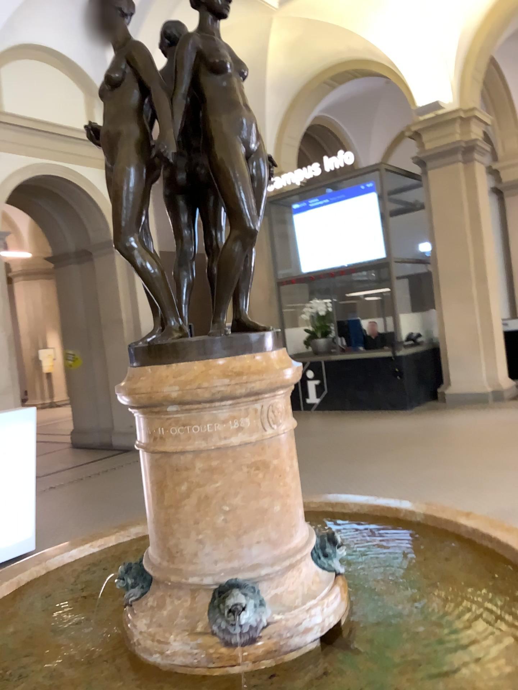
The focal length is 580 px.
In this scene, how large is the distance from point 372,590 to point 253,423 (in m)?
0.70

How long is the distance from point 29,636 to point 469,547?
1471 mm

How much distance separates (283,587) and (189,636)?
26 centimetres

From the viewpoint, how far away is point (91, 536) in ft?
7.77

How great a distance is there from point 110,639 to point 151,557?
373 millimetres

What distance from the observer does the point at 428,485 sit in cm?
260

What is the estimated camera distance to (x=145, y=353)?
5.06ft

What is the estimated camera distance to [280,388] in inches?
60.5

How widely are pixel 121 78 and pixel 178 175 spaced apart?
0.32 meters

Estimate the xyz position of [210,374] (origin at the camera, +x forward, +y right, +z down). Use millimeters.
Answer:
(1437, -123, 79)

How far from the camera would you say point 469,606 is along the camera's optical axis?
172cm

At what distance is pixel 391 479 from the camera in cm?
279

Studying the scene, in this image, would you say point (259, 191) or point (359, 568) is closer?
point (259, 191)

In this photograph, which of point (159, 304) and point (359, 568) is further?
point (359, 568)

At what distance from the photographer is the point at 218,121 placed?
1.51 metres

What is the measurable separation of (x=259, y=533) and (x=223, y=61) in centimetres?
124

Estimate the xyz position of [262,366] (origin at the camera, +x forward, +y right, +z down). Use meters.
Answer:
(1.48, 0.00, 0.06)

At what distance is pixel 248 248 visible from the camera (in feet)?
5.10

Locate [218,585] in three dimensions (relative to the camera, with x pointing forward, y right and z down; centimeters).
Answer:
(145, -10, 61)

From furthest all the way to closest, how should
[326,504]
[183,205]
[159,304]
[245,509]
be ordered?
[326,504], [183,205], [159,304], [245,509]

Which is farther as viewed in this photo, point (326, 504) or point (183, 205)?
point (326, 504)

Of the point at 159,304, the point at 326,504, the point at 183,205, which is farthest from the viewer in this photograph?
the point at 326,504

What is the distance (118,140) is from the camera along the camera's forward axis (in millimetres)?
1534
